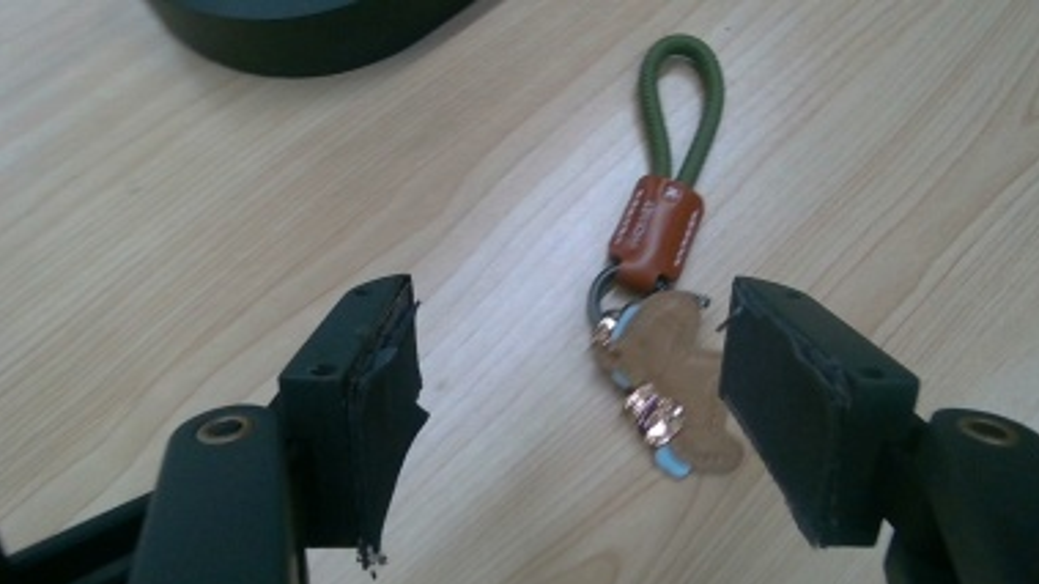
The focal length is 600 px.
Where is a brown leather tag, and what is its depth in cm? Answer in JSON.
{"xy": [648, 245], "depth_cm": 19.8}
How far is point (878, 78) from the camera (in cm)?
22.6
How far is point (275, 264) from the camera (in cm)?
21.0
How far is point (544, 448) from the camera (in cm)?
19.1
